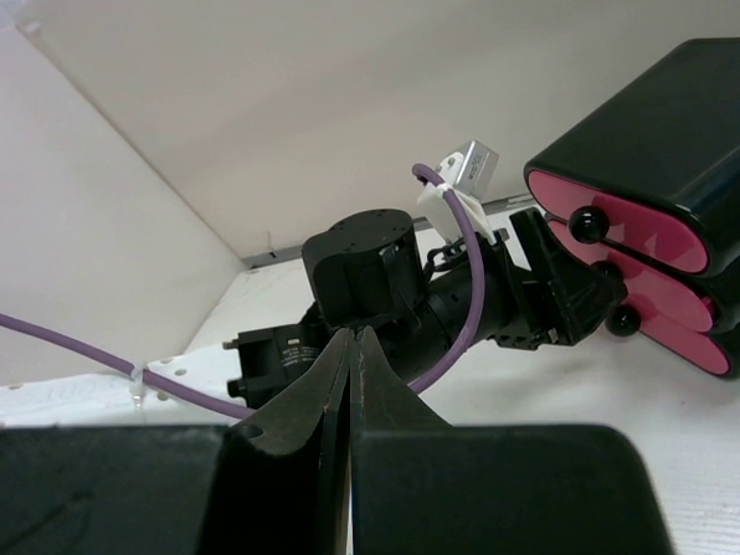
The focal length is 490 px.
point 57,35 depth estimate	31.7 inches.
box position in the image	671,134
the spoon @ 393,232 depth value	Not in frame.
